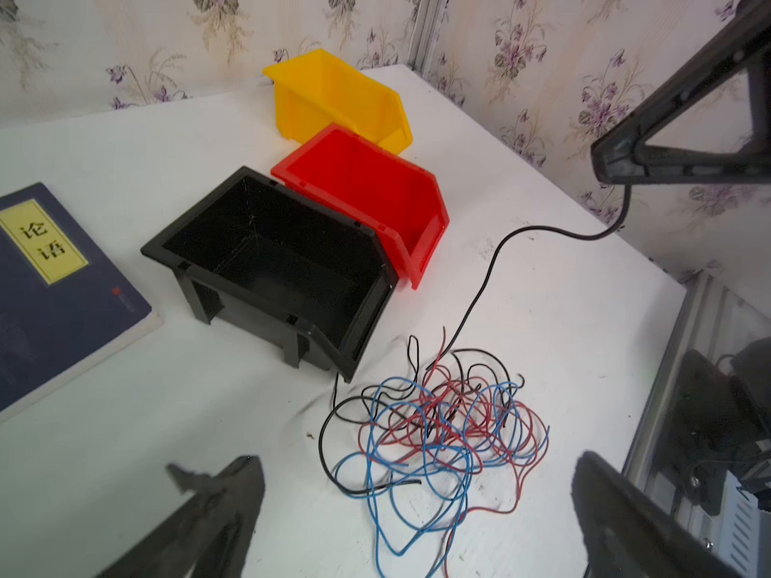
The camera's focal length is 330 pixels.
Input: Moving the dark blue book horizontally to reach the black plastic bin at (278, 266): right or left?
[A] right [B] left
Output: A
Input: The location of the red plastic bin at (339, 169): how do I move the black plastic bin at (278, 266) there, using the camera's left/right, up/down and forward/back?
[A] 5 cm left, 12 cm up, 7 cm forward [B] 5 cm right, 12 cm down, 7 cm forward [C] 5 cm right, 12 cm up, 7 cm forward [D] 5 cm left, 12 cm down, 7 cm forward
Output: C
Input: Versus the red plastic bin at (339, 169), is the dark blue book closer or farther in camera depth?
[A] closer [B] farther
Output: A
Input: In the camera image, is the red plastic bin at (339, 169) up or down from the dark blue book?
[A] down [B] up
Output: B
